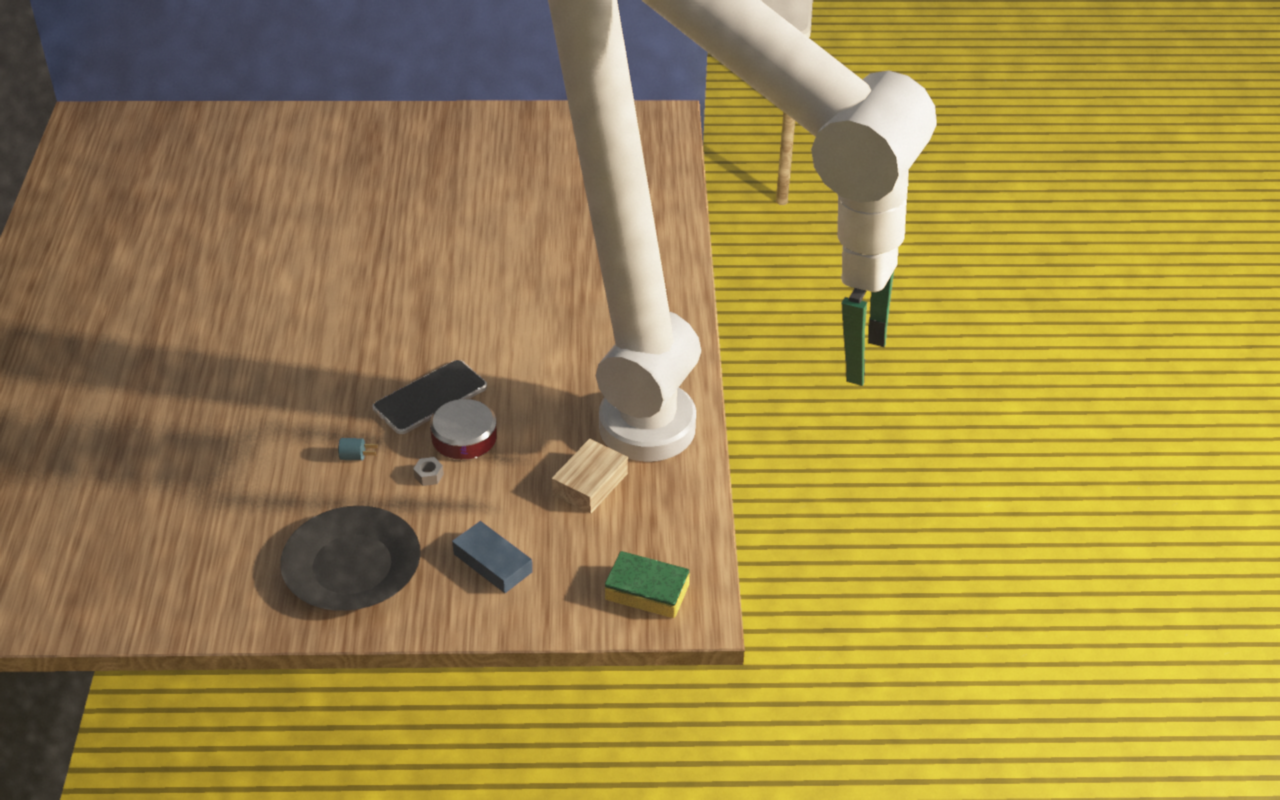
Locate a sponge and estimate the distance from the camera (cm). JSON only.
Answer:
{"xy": [647, 584], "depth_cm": 195.8}

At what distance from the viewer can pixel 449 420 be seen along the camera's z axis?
2146mm

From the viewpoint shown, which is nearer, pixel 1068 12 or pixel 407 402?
pixel 407 402

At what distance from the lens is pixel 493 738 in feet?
9.250

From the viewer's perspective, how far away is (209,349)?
2.291m

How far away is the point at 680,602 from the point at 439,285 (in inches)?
26.67

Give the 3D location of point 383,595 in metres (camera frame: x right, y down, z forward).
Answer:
(-0.301, 0.230, 1.960)

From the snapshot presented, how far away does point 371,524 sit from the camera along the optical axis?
6.716 ft

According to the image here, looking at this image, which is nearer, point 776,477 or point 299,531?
point 299,531

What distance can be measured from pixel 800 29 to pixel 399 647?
2098 mm

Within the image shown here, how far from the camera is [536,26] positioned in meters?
2.649

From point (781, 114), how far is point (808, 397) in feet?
3.388

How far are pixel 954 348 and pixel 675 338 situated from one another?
1.597 meters

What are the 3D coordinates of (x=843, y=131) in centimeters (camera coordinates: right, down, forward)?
(20.4, -26.9, 167.4)

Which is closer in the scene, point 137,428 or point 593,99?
point 593,99

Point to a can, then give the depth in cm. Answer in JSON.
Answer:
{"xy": [463, 429], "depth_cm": 213.4}

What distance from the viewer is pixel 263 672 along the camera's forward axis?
291.3 centimetres

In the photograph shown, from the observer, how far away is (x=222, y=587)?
78.16 inches

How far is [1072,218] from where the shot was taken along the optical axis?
3.889 metres
